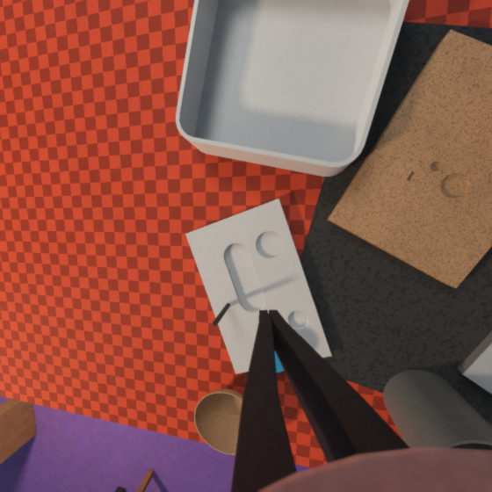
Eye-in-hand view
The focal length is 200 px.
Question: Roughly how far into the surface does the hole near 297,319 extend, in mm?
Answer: 5mm

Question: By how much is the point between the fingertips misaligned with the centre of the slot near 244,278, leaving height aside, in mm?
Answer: 44mm

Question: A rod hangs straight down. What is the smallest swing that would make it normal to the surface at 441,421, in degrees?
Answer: 90°

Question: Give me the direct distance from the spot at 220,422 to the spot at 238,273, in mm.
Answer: 230mm

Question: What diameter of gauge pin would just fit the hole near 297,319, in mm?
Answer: 26mm

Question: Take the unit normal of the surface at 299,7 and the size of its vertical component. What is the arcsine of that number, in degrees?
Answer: 90°

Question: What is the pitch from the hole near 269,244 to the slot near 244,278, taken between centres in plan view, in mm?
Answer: 57mm

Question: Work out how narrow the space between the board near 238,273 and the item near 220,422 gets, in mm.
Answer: 20mm

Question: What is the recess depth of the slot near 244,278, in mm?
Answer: 6mm

